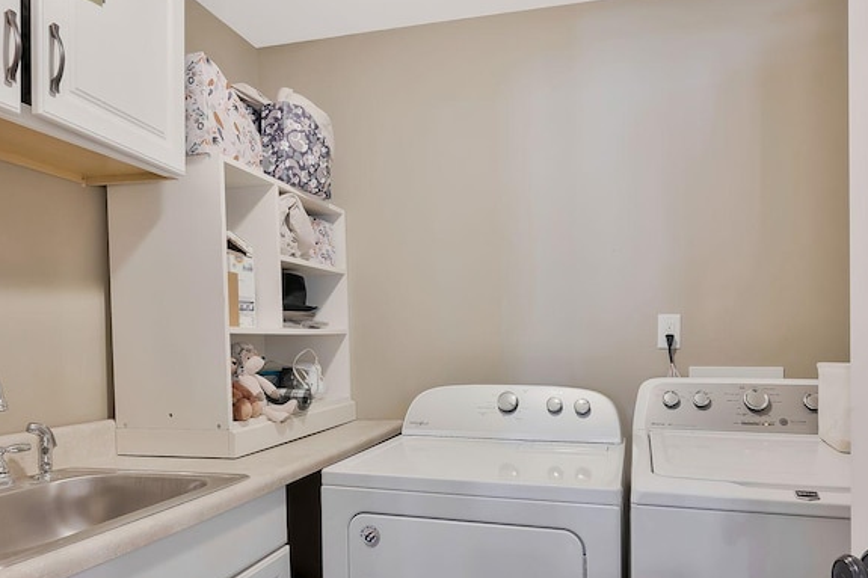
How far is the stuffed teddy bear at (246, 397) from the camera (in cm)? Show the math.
Endpoints: (244, 377), (244, 422)
True size ≈ 12.7 cm
Size in the image = 422 - 377 = 45 px
Focal length ≈ 600 px
Distance = focal length * true size / size in the image = 600 * 12.7 / 45 = 169.3 cm
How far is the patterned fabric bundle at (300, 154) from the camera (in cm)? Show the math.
Endpoints: (296, 96), (296, 190)
True size ≈ 32.0 cm
Size in the image = 190 - 96 = 94 px
Distance = focal length * true size / size in the image = 600 * 32.0 / 94 = 204.3 cm
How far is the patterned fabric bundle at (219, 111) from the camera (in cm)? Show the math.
Endpoints: (202, 53), (202, 156)
True size ≈ 28.3 cm
Size in the image = 156 - 53 = 103 px
Distance = focal length * true size / size in the image = 600 * 28.3 / 103 = 164.9 cm
